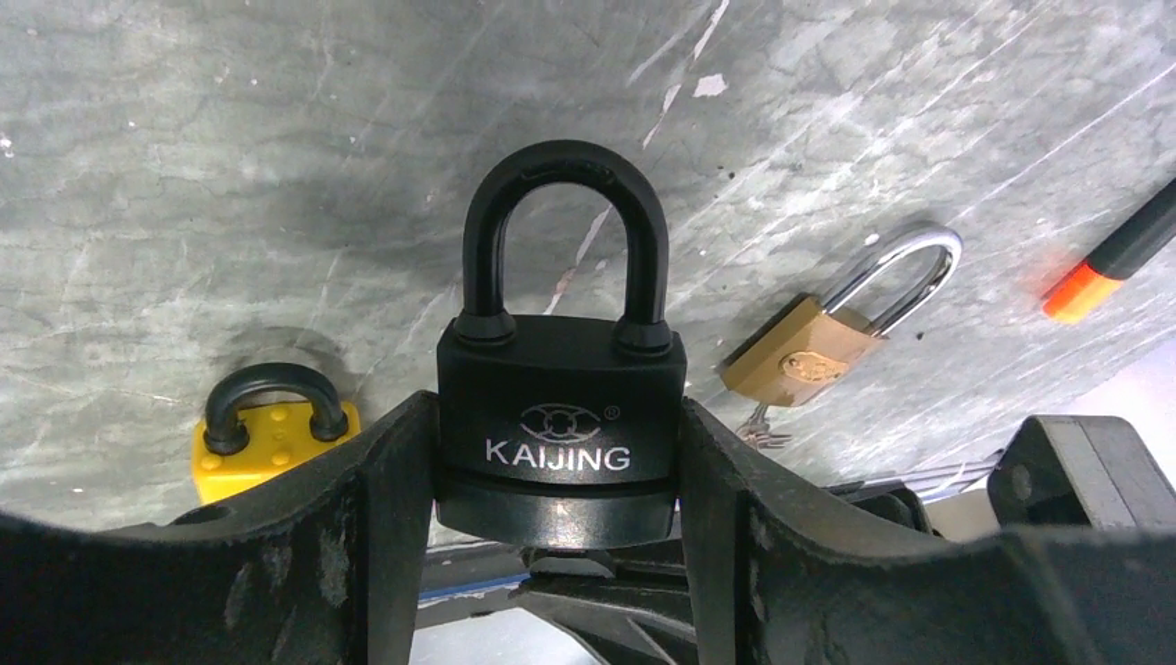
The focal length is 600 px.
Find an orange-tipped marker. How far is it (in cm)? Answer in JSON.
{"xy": [1137, 241], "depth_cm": 28.6}
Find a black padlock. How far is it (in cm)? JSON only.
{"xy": [556, 384], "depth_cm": 11.8}
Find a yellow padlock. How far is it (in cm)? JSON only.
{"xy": [266, 437], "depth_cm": 17.0}
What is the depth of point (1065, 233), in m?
0.277
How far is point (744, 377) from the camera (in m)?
0.248
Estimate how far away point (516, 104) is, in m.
0.133
